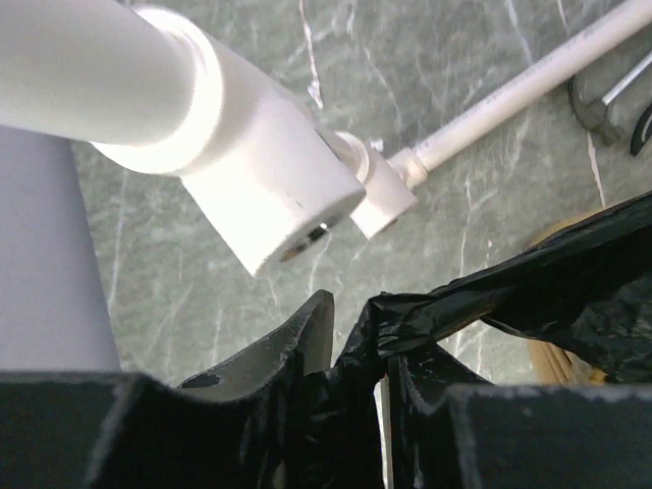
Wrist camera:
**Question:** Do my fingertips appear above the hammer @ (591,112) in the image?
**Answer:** No.

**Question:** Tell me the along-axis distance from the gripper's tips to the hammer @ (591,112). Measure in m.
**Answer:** Roughly 0.24 m ahead of the tips.

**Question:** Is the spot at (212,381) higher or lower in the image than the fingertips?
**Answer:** The spot at (212,381) is lower in the image.

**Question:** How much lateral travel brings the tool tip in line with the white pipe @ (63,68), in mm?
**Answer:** It's 37 mm to the left.

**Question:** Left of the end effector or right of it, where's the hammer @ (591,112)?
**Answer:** It's right for the hammer @ (591,112).

